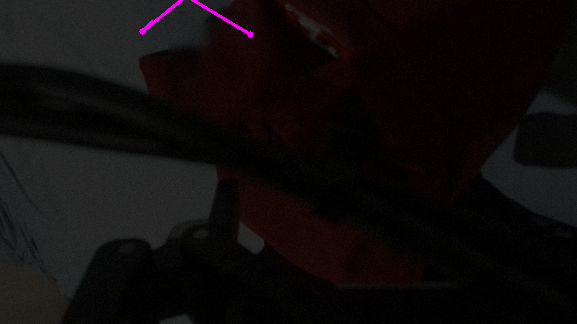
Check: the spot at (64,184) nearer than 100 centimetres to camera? yes
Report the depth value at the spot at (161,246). 11.9 centimetres
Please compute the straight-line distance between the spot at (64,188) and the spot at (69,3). 39.8 centimetres
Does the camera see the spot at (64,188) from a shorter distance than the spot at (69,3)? no
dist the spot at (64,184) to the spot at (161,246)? 64.1 centimetres
